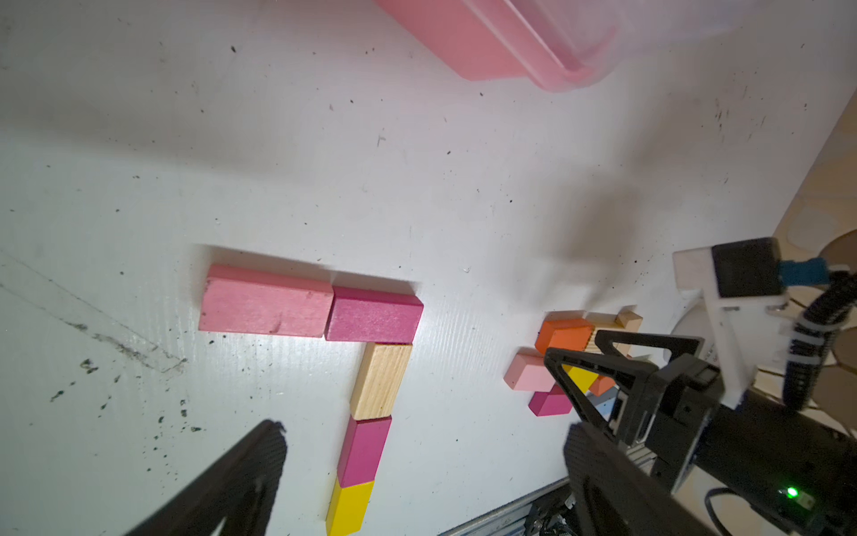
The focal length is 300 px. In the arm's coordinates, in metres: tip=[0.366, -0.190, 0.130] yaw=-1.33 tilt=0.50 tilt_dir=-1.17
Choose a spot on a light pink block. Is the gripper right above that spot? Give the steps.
Light pink block: at (528, 374)
Where the gripper would land: (346, 299)
Offset right in the image ≈ 0.162 m
Offset up in the image ≈ -0.118 m
Image right, in the arm's axes = (cos(yaw), sin(yaw)) = (cos(-1.33), sin(-1.33)) = (0.238, -0.971)
Image up, in the arm's axes = (-sin(yaw), cos(yaw)) = (0.971, 0.238)
Move = offset right × image right + offset up × image up = 0.162 × (0.238, -0.971) + (-0.118) × (0.971, 0.238) = (-0.076, -0.185) m
Goal = tip + move = (0.366, -0.190) + (-0.076, -0.185) = (0.290, -0.375) m
Distance to move = √((-0.076)² + (-0.185)²) = 0.200 m
Lined up (within 0.02 m)? 0.200 ≥ 0.02, so no
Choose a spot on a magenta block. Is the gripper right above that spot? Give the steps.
Magenta block: at (370, 315)
Where the gripper would land: (346, 299)
Offset right in the image ≈ 0.013 m
Offset up in the image ≈ -0.014 m
Image right, in the arm's axes = (cos(yaw), sin(yaw)) = (cos(-1.33), sin(-1.33)) = (0.238, -0.971)
Image up, in the arm's axes = (-sin(yaw), cos(yaw)) = (0.971, 0.238)
Move = offset right × image right + offset up × image up = 0.013 × (0.238, -0.971) + (-0.014) × (0.971, 0.238) = (-0.011, -0.016) m
Goal = tip + move = (0.366, -0.190) + (-0.011, -0.016) = (0.355, -0.206) m
Distance to move = √((-0.011)² + (-0.016)²) = 0.019 m
Lined up (within 0.02 m)? 0.019 < 0.02, so yes
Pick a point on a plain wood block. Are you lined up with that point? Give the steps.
Plain wood block: at (385, 358)
Where the gripper would land: (346, 299)
Offset right in the image ≈ 0.022 m
Offset up in the image ≈ -0.050 m
Image right, in the arm's axes = (cos(yaw), sin(yaw)) = (cos(-1.33), sin(-1.33)) = (0.238, -0.971)
Image up, in the arm's axes = (-sin(yaw), cos(yaw)) = (0.971, 0.238)
Move = offset right × image right + offset up × image up = 0.022 × (0.238, -0.971) + (-0.050) × (0.971, 0.238) = (-0.043, -0.033) m
Goal = tip + move = (0.366, -0.190) + (-0.043, -0.033) = (0.323, -0.223) m
Distance to move = √((-0.043)² + (-0.033)²) = 0.054 m
Lined up (within 0.02 m)? 0.054 ≥ 0.02, so no
